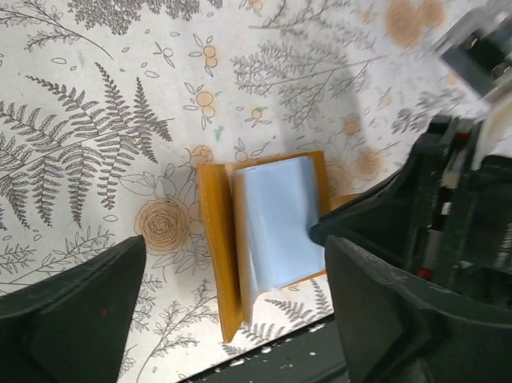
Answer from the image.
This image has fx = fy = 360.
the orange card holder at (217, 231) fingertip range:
9.6 cm
